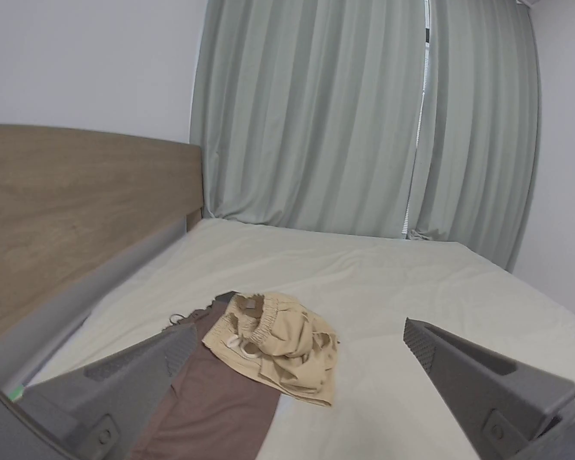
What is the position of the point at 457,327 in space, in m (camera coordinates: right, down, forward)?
(0.550, 0.330, 0.589)

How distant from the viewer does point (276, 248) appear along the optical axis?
3.674 feet

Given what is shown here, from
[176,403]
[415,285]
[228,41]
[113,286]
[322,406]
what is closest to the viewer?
[176,403]

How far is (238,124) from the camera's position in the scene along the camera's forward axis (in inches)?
50.52

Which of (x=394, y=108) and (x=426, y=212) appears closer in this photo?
(x=394, y=108)

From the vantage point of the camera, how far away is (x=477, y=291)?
2.673ft

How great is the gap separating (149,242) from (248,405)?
82.8cm

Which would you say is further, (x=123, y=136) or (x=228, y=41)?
(x=228, y=41)

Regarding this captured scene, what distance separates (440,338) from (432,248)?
158.3 cm

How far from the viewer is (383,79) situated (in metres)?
1.204

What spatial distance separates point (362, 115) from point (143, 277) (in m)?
1.438

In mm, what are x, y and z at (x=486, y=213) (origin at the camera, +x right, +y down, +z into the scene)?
(1623, -106, 1431)

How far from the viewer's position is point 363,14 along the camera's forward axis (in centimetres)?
105.2

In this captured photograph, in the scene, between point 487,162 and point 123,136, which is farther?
point 487,162

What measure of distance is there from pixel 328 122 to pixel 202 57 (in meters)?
0.911

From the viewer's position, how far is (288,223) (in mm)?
1514

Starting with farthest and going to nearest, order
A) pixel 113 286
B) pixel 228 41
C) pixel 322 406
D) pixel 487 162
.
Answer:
pixel 487 162 → pixel 228 41 → pixel 113 286 → pixel 322 406

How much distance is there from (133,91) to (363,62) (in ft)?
4.277

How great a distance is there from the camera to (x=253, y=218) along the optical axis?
1.468m

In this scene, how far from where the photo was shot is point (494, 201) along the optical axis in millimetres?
1407

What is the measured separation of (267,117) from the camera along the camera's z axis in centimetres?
127.1

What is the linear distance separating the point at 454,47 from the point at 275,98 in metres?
1.386

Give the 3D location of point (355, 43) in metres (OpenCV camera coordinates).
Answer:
(0.441, -1.217, 1.138)
